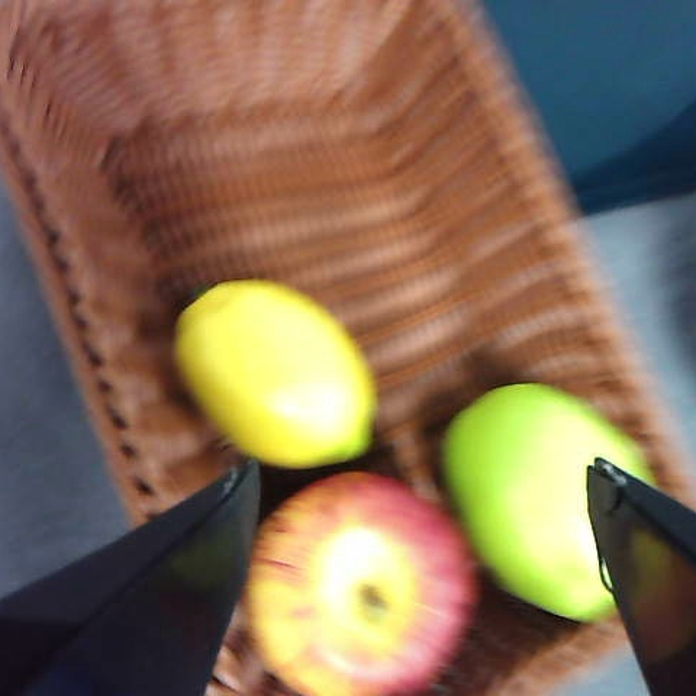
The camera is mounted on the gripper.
the red apple at x=361, y=582 or the lemon at x=274, y=373 nearest fingertips - The red apple
sideways offset of the green apple at x=529, y=492 from fingertips - Right: 1.4 inches
remaining stroke from the fingertips to the green apple at x=529, y=492 - 3.7 inches
